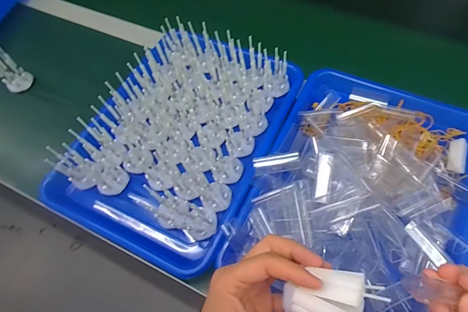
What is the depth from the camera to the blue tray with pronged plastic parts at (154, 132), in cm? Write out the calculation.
Opposite edges: (229, 32), (119, 245)
Real size across the view ≈ 32.6 cm
Size in pixels = √((229 - 119)² + (245 - 32)²) = 240 px
Focal length ≈ 310 px
Depth = focal length · real size / size in pixels = 310 · 32.6 / 240 = 42.1 cm
